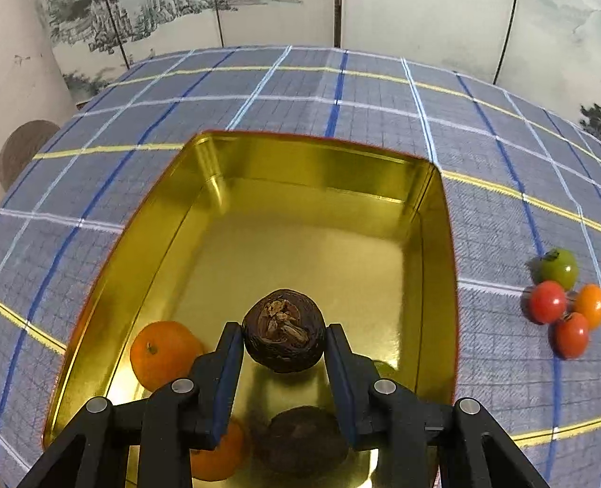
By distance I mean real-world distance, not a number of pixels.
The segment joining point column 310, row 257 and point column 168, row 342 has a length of 10.3 centimetres.
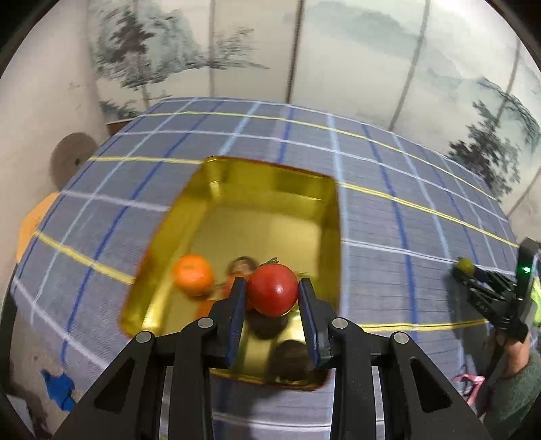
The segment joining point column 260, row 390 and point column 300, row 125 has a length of 49.3 centimetres.
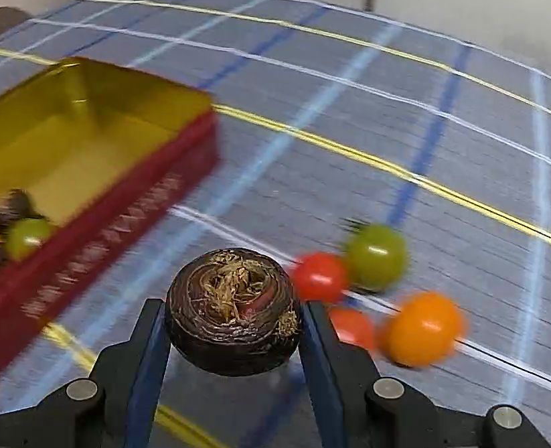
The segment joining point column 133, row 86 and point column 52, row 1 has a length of 175.1 centimetres.
